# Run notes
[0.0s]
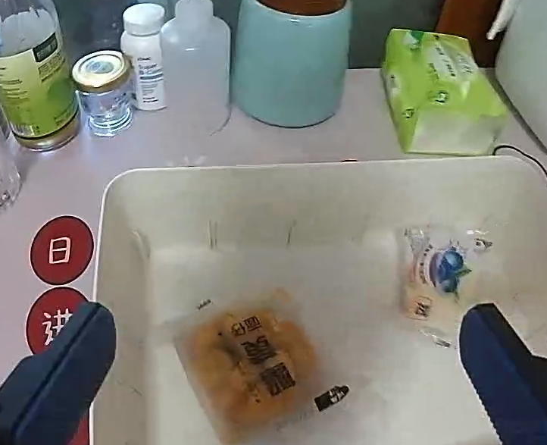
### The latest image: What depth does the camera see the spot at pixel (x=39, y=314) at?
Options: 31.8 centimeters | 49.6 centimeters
31.8 centimeters

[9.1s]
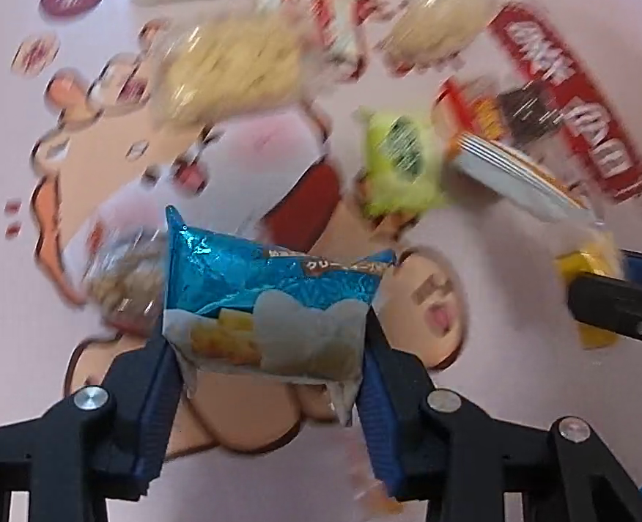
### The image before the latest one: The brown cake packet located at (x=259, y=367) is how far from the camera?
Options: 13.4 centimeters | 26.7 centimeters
26.7 centimeters

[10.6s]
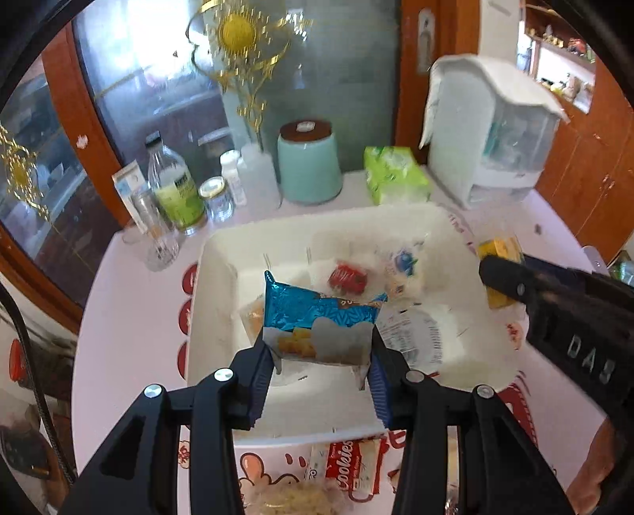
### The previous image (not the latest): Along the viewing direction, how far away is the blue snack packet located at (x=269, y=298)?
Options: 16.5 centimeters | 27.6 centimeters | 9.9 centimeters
9.9 centimeters

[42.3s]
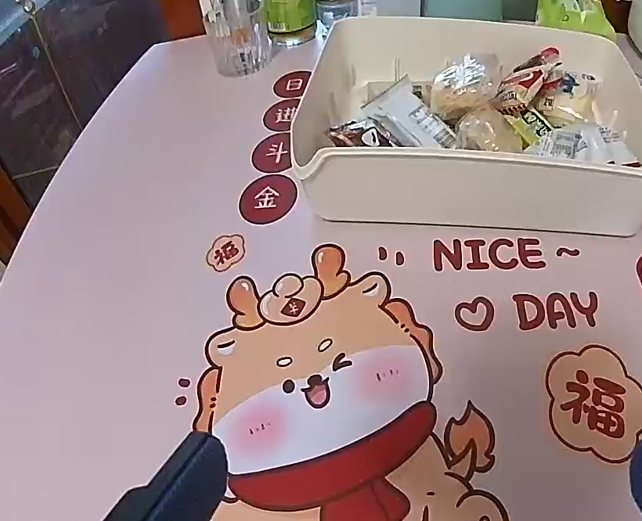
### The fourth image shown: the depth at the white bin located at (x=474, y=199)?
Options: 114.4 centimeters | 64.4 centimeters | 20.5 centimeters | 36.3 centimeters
36.3 centimeters

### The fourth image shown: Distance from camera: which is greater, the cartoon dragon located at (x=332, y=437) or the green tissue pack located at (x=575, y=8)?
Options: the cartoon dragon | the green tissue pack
the green tissue pack

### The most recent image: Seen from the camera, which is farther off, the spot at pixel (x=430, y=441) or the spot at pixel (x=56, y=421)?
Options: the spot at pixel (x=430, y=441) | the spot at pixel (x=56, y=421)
the spot at pixel (x=56, y=421)

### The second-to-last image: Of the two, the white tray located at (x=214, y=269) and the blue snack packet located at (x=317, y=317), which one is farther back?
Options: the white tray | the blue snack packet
the white tray

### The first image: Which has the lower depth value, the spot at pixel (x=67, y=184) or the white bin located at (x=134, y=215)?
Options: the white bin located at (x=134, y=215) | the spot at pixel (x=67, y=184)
the white bin located at (x=134, y=215)

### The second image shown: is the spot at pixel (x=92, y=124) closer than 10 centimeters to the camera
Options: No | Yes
No

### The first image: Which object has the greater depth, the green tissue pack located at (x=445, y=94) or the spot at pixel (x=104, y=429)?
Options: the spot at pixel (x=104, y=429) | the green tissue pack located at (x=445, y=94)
the green tissue pack located at (x=445, y=94)

